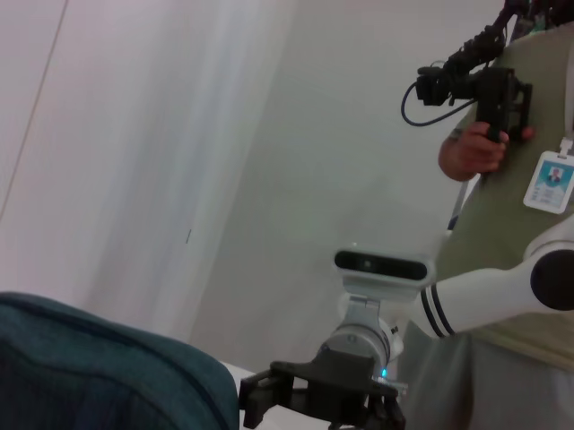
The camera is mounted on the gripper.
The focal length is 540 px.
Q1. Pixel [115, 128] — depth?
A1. 84.4 cm

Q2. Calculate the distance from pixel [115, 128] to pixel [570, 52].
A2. 74.8 cm

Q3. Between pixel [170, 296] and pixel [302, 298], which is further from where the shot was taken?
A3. Pixel [302, 298]

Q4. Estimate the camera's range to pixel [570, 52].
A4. 90.9 cm

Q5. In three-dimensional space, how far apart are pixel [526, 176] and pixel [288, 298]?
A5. 94.4 cm

